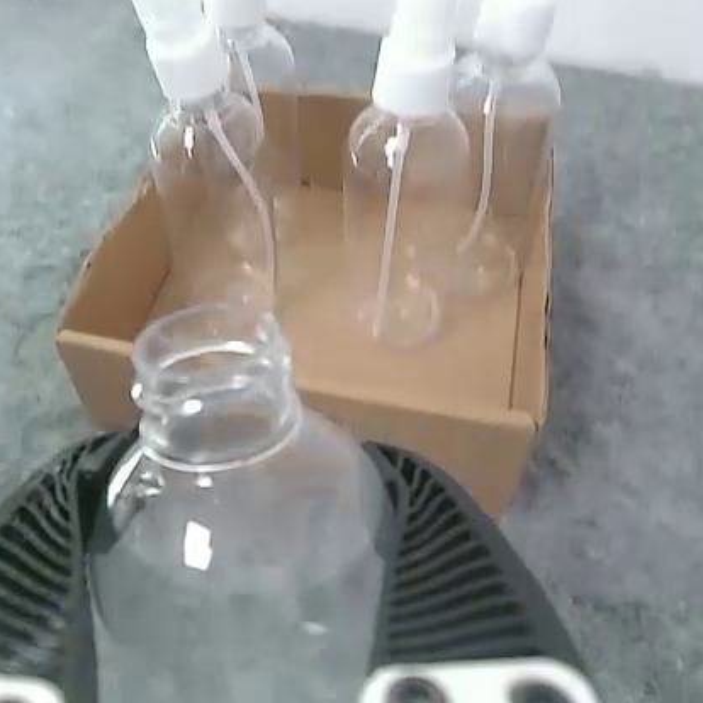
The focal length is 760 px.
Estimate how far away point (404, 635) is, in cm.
8.5
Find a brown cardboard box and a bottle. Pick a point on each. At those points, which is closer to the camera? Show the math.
Brown cardboard box: at (489, 362), depth ≈ 29.7 cm
Bottle: at (238, 545), depth ≈ 10.1 cm
Compare the depths: 10.1 < 29.7
Answer: bottle
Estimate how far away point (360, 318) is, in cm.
31.6
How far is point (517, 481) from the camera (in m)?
0.246
